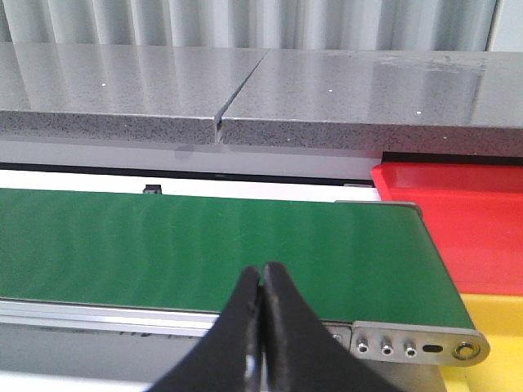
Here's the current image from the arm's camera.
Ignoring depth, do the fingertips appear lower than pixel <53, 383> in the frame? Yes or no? No.
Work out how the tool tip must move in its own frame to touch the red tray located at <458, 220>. 0.232 m right; 0.138 m down; 0.343 m forward.
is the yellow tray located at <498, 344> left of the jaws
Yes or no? No.
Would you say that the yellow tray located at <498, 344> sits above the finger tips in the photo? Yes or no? No.
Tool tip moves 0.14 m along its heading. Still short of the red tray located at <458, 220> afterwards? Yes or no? Yes.
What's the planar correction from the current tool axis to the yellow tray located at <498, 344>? 0.185 m right; 0.159 m down.
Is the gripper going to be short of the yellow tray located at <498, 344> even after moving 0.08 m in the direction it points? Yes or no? Yes.
